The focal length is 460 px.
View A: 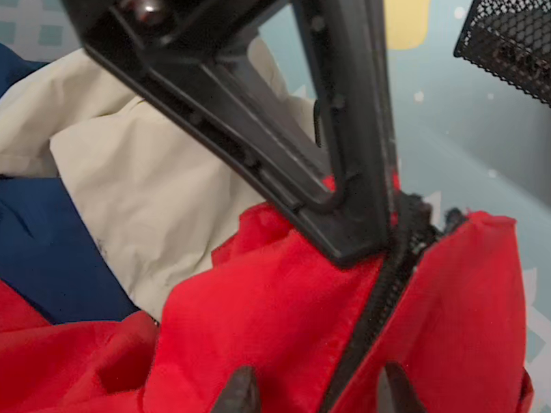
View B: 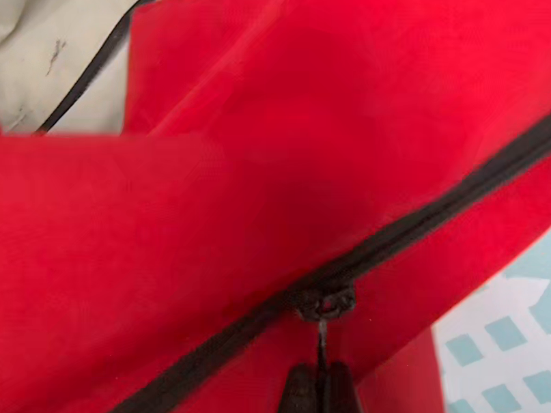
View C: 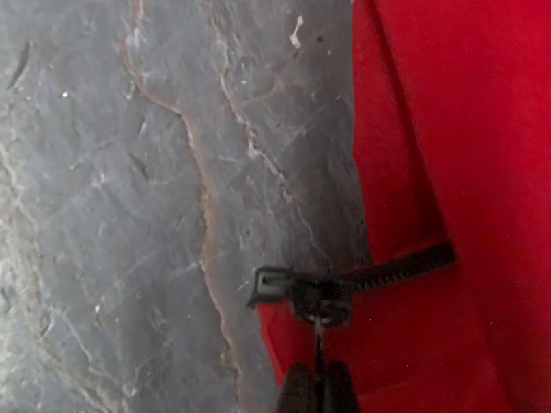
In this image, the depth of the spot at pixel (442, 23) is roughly 10.7cm.
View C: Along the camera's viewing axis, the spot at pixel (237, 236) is 12.8cm out.
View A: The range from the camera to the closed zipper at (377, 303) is 10.3cm.
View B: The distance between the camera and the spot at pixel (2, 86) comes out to 30.8cm.
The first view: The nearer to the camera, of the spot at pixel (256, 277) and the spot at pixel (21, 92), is the spot at pixel (256, 277).
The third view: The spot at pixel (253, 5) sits 11.8cm from the camera.
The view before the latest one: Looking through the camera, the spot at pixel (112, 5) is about 34.3cm away.
